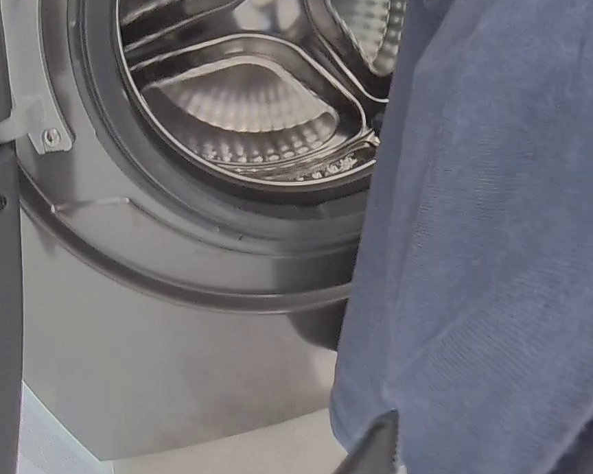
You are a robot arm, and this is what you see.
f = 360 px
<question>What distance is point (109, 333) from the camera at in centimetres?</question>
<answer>Approx. 29.0 cm.</answer>
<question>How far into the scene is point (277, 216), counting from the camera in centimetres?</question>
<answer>Approx. 29.1 cm.</answer>
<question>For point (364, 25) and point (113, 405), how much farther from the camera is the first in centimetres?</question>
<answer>Approx. 13.0 cm.</answer>
